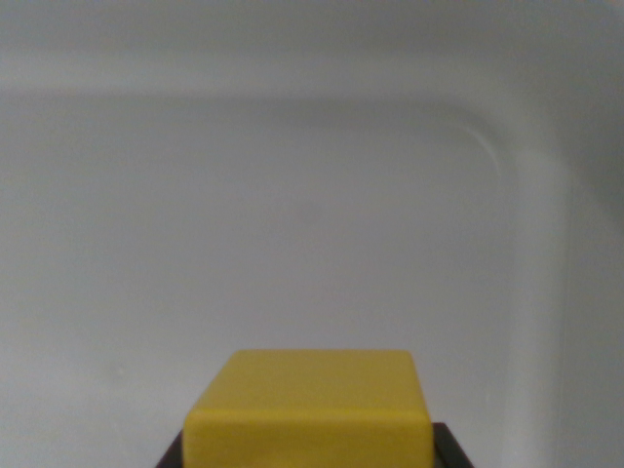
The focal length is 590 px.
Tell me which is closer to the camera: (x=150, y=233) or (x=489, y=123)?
(x=489, y=123)

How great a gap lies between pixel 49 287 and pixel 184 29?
0.178 metres

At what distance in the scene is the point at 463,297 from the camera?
34.2 centimetres

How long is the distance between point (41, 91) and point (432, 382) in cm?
29.1

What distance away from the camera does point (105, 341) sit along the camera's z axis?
0.372m

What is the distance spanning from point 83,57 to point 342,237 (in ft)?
0.618

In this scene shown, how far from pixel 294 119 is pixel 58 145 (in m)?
0.147

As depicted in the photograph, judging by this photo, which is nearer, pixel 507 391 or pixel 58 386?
pixel 507 391

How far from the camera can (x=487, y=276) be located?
33.9 cm

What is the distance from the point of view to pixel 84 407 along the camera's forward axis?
37.7cm

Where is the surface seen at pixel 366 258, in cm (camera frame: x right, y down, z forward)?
(2.9, 1.1, 34.8)

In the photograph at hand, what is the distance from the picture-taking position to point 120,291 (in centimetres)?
36.8

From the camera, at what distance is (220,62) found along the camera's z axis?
0.348m

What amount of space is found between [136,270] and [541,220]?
238 millimetres

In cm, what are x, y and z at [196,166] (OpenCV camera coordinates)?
(-7.1, -4.4, 35.6)

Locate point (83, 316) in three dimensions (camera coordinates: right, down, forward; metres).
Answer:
(-0.144, 0.047, 0.372)

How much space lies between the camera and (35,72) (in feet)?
1.192

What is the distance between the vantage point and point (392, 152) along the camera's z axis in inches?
13.40

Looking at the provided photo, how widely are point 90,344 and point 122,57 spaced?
176 millimetres

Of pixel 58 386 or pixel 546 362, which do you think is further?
pixel 58 386

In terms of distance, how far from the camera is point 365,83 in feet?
1.111
